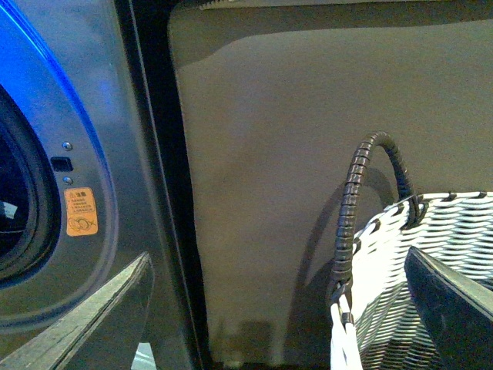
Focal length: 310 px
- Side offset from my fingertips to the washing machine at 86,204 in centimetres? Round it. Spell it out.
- left: nineteen centimetres
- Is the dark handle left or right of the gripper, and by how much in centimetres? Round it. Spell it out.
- right: nine centimetres
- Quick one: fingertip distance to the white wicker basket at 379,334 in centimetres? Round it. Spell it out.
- forty-four centimetres
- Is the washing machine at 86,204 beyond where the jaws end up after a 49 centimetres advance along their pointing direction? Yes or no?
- no
